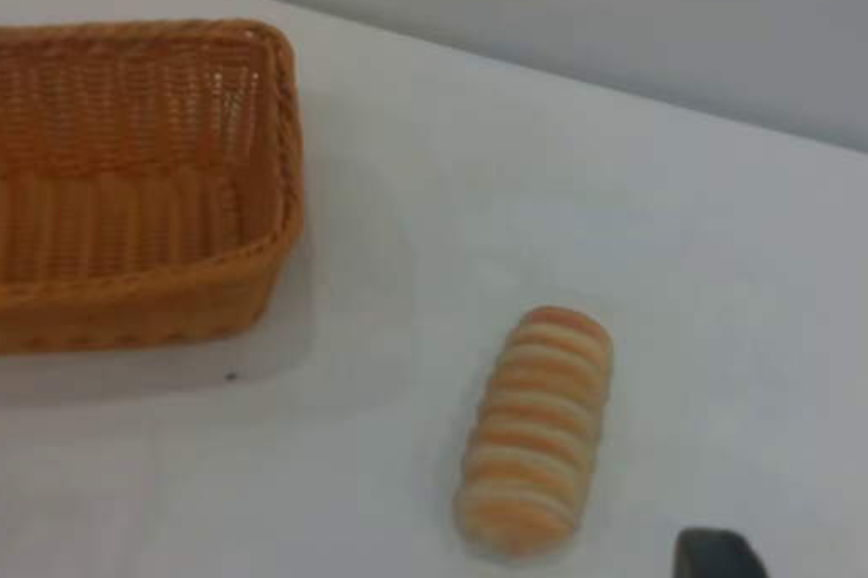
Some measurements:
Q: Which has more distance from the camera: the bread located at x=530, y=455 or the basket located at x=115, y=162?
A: basket
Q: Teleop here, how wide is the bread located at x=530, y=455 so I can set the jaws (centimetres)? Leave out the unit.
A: 6.1
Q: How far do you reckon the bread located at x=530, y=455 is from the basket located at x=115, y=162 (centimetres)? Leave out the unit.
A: 31.8
